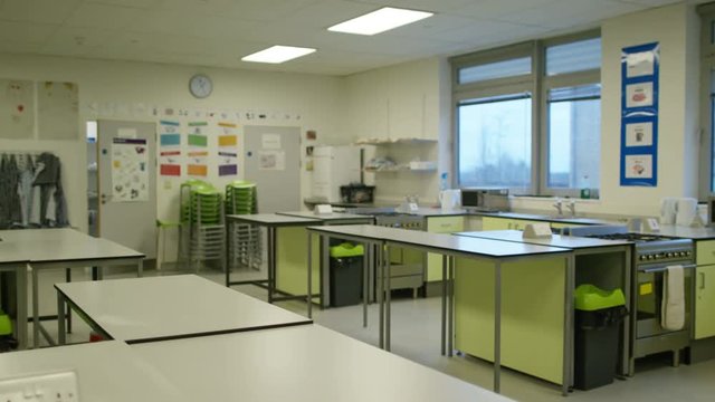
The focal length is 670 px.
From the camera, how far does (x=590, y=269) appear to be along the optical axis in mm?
4504

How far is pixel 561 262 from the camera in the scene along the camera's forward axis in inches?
157

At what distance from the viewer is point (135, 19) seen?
6301 mm

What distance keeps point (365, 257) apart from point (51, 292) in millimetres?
3154

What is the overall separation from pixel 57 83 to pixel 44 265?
534 centimetres

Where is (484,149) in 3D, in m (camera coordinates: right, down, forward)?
(1.57, -0.64, 8.26)

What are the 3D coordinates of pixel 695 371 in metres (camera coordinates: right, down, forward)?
(2.31, 1.16, 4.54)

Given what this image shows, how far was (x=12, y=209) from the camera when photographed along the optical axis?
7.96m

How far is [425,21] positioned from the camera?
6371 mm

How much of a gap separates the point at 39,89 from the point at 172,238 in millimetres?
2493

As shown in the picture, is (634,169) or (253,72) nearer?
(634,169)

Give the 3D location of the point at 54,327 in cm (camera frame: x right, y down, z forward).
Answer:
(-256, 107, 562)

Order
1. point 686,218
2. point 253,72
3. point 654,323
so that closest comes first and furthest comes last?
1. point 654,323
2. point 686,218
3. point 253,72

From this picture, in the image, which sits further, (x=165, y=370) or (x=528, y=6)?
(x=528, y=6)

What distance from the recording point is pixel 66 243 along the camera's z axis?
15.0 ft

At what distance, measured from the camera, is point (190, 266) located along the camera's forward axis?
890 centimetres

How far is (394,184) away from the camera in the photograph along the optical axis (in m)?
9.26

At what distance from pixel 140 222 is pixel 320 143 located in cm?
287

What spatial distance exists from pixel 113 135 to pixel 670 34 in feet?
21.5

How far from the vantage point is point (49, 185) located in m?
8.18

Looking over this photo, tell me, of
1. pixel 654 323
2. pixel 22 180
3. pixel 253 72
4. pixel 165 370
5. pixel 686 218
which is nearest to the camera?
pixel 165 370

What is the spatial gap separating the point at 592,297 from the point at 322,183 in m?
5.95

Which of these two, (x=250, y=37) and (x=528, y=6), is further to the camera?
(x=250, y=37)
